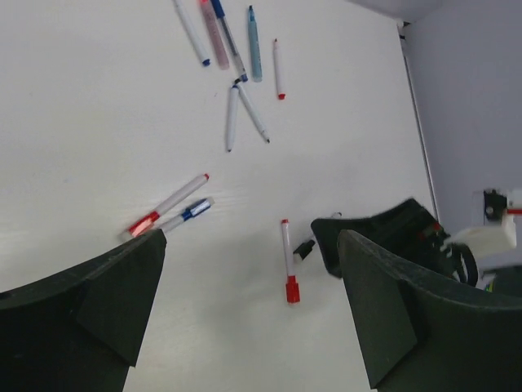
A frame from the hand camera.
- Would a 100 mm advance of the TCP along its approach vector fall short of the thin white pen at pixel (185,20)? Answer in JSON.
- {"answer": true}
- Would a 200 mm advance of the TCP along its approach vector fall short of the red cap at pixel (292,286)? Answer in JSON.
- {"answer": false}
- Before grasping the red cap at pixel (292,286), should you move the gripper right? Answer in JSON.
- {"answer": true}
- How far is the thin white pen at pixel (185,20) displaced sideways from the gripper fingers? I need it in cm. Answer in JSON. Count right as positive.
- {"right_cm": -8.3}
